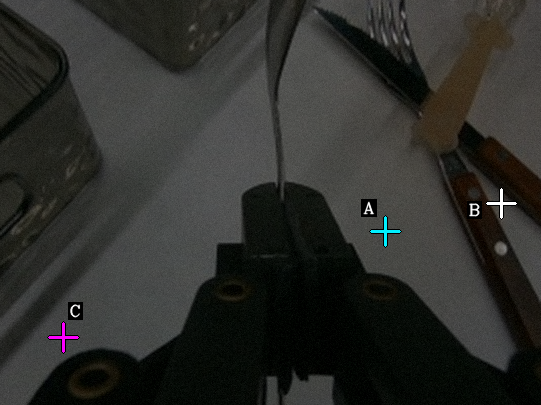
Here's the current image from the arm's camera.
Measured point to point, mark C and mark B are 205 mm apart.
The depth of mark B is 219 mm.
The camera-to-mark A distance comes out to 205 mm.
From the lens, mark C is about 169 mm away.
